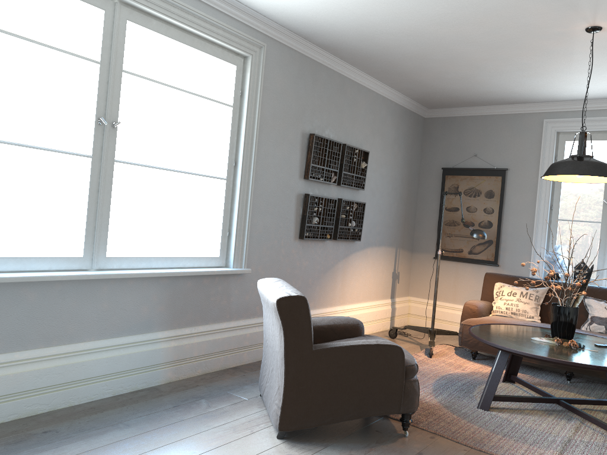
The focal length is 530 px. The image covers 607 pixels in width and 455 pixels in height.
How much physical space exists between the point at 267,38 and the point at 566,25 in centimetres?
221

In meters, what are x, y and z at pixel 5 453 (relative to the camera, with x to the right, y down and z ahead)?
(-1.37, 1.06, 2.42)

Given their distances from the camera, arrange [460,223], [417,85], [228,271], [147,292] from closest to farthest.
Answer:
1. [147,292]
2. [228,271]
3. [417,85]
4. [460,223]

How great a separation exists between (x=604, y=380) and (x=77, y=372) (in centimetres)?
441

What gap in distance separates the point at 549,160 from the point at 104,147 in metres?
4.73

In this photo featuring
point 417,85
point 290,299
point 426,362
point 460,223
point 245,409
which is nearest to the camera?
point 290,299

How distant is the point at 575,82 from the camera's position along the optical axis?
4984 mm

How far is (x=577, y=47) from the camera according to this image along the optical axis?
4.11m

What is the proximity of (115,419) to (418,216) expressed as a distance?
470 cm

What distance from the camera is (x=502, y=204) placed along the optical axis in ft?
19.9

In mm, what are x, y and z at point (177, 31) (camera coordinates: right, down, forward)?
(-852, -1301, 3554)

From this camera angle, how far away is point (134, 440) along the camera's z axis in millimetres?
2675

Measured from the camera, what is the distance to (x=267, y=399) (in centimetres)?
315

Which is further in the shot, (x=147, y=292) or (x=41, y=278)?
(x=147, y=292)

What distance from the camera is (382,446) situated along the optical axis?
2875mm

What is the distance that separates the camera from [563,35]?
391 cm

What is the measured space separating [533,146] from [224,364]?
4.19m

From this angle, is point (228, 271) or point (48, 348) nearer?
point (48, 348)

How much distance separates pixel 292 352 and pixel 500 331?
1.97 m

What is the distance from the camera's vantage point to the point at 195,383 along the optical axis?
12.0ft

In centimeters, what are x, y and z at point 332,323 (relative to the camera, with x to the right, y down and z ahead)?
(20, 67, 354)

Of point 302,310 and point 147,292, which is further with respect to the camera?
point 147,292

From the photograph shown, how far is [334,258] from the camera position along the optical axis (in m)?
5.26
